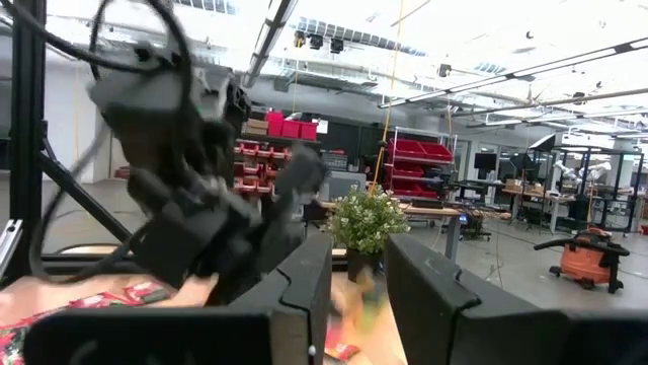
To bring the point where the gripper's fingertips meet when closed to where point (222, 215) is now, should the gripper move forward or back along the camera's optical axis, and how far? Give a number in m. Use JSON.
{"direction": "forward", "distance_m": 0.124}

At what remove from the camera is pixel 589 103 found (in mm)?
5151

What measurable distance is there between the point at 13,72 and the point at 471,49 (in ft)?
15.534

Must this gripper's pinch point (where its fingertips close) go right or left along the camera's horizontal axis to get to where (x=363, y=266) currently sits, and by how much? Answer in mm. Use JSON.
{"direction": "right", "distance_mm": 69}

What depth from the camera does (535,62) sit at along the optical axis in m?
4.481

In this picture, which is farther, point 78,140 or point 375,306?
point 78,140

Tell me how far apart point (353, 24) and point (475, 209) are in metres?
2.576

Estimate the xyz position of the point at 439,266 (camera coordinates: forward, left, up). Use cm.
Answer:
(7.7, -2.6, -1.9)

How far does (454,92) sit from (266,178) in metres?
3.962

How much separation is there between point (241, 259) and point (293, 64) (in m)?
5.111

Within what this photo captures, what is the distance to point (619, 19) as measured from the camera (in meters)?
3.520

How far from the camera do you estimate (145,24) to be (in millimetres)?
4301

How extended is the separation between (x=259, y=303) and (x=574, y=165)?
6189 millimetres

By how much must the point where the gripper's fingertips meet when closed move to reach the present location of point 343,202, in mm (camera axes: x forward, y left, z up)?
(611, -25, -22)

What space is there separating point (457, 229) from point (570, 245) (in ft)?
4.933

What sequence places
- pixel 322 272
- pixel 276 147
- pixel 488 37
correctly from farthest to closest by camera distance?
pixel 488 37 → pixel 276 147 → pixel 322 272

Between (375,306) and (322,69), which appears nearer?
(375,306)

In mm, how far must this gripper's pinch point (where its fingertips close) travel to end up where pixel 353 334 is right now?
471

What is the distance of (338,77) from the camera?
4.987 metres

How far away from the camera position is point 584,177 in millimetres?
4810

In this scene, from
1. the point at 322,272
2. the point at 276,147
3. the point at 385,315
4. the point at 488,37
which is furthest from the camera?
the point at 488,37

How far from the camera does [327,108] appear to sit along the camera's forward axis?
17.011 feet

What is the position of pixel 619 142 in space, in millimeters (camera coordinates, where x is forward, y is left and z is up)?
(5097, -4559, 642)

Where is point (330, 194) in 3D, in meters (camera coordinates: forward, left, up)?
(2.325, -0.022, -0.074)

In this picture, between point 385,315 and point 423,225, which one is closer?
point 385,315

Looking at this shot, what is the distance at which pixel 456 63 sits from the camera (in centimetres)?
470.3

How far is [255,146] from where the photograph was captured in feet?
7.318
